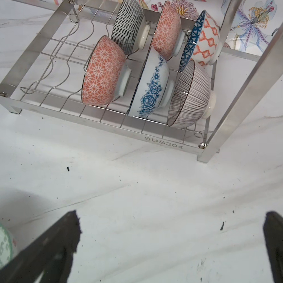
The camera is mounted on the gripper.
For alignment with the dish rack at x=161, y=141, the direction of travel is left.
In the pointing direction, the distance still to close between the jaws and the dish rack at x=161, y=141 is 0.199m.
